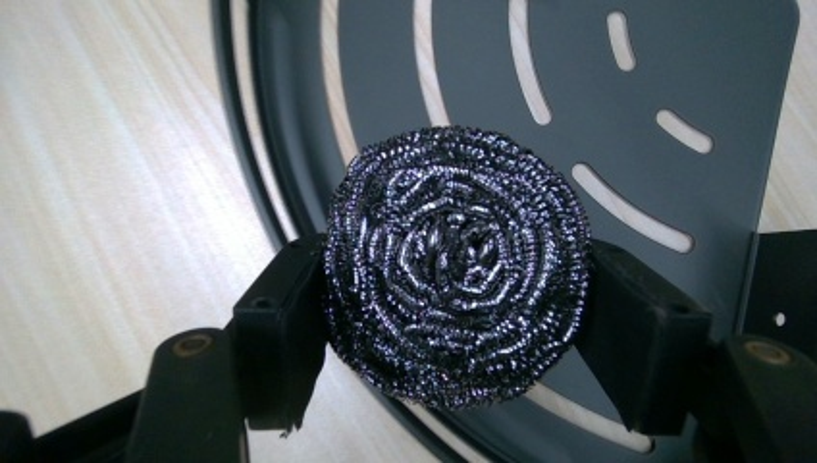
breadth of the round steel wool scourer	1.7 inches
